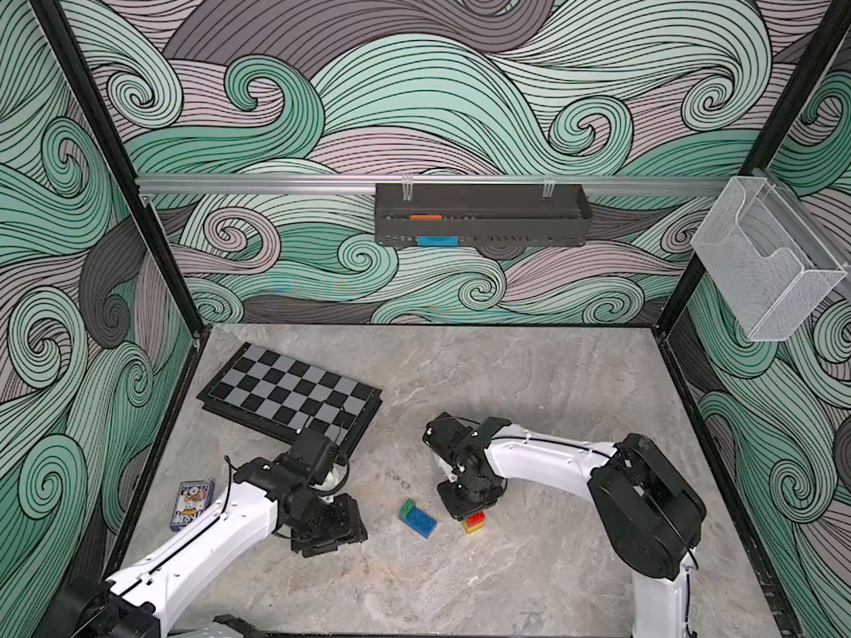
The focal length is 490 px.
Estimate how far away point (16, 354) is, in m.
0.705
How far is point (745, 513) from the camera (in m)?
0.975
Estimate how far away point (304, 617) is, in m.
0.807
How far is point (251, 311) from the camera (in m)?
1.244
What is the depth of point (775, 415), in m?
0.911
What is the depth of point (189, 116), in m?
0.893
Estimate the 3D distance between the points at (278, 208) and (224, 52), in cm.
29.1
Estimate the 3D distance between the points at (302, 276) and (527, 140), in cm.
57.9
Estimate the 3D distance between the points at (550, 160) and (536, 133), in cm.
6.6
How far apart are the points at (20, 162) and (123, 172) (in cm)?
22.9
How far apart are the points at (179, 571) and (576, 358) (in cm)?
97.2
